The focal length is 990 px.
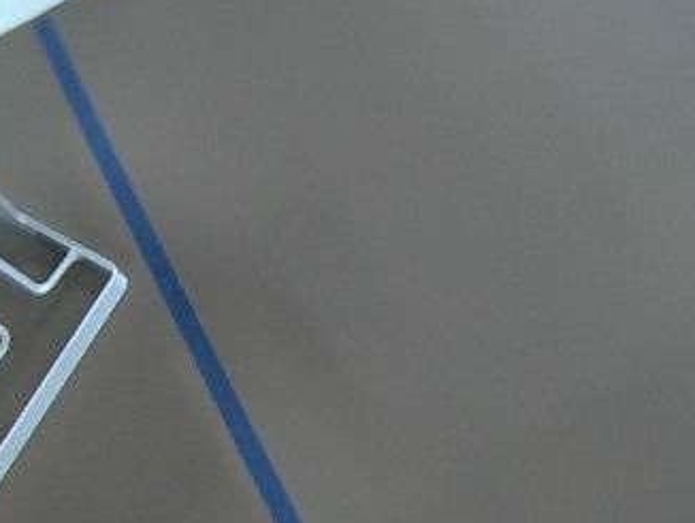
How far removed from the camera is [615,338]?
0.43 metres

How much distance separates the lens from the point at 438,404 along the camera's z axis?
42.8 cm

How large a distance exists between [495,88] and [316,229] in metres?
0.11

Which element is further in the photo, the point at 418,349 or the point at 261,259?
the point at 261,259

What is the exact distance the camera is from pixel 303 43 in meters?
0.51

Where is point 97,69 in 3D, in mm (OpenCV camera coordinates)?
(-124, -96, 523)

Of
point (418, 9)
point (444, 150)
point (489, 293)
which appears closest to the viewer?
point (489, 293)

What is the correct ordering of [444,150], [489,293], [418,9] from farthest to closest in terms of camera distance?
[418,9], [444,150], [489,293]

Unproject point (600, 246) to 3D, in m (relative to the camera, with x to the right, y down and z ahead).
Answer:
(0.115, -0.007, 0.445)

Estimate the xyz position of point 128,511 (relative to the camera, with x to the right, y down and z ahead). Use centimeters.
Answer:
(-9.3, 10.7, 43.1)

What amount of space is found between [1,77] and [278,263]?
181mm

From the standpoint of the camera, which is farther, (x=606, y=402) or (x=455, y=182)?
(x=455, y=182)

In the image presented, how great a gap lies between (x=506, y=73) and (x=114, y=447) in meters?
0.25

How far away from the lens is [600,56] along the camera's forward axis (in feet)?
1.58

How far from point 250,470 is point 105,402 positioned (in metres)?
0.07

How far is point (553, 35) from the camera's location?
1.614ft

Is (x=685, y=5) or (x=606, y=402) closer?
(x=606, y=402)

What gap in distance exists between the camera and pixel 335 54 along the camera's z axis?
0.51 meters

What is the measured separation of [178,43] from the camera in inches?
20.56

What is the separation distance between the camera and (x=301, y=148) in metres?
0.49

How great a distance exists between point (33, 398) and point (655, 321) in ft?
0.91

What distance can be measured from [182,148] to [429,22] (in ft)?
0.45

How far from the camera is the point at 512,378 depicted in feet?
1.40
